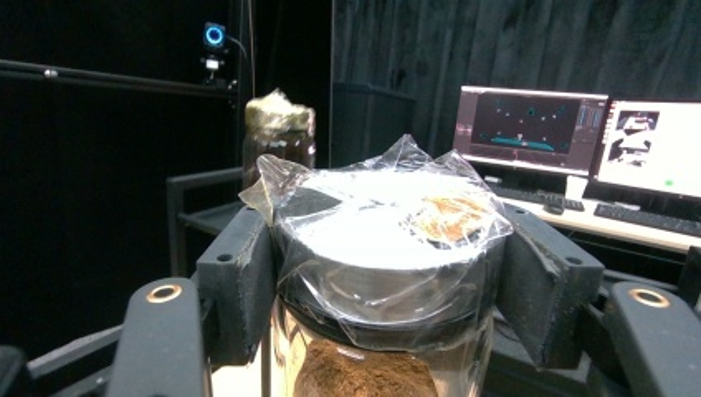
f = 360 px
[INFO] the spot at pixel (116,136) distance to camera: 1165 mm
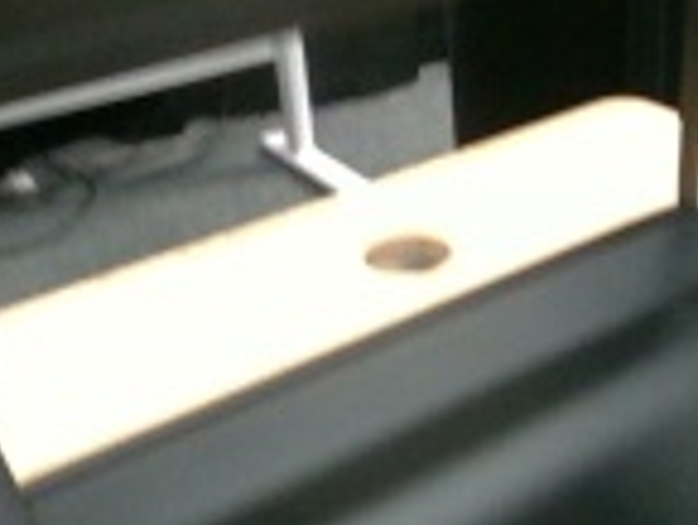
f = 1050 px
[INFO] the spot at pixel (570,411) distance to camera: 313 mm
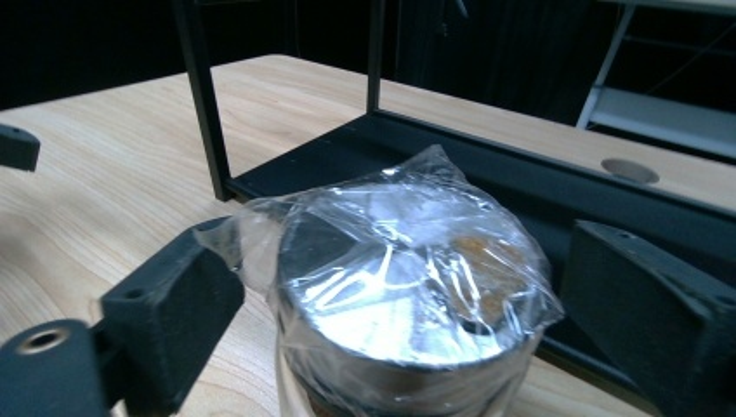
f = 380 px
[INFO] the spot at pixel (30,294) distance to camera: 182 mm
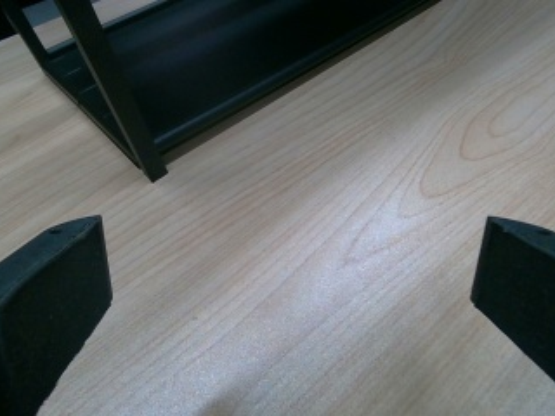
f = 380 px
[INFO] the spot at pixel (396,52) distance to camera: 210 mm
